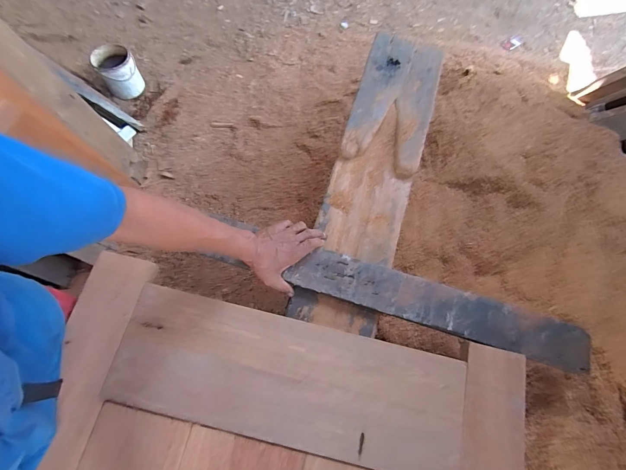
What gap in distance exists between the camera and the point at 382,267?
650 mm

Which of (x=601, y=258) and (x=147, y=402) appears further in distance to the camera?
(x=601, y=258)

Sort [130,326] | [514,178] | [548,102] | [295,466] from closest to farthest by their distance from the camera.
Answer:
[295,466], [130,326], [514,178], [548,102]

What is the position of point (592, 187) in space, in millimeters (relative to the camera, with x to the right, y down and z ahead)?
(731, -125, 843)

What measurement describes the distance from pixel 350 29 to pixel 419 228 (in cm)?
159.1

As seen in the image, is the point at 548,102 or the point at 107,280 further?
the point at 548,102

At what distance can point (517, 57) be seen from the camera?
177.6 centimetres

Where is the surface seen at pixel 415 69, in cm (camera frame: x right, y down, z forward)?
(25.9, -41.8, 81.6)

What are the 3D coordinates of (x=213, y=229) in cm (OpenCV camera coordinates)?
(-16.2, -0.9, 52.5)

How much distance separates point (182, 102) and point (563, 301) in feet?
5.823

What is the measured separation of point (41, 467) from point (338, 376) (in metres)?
0.497

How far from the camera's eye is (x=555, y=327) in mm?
622

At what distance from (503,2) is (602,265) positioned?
2028 millimetres

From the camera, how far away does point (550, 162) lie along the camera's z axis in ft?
2.893

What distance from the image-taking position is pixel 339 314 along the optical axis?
642 millimetres

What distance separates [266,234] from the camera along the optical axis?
62.4 cm

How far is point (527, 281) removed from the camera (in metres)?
0.786

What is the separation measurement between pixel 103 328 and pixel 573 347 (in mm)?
872

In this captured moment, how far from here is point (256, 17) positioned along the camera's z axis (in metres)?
1.927

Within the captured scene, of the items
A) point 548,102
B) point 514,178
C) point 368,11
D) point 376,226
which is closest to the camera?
point 376,226

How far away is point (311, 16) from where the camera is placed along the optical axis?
195.3 centimetres

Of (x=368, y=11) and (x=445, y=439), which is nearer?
(x=445, y=439)

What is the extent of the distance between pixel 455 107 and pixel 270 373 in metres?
1.049
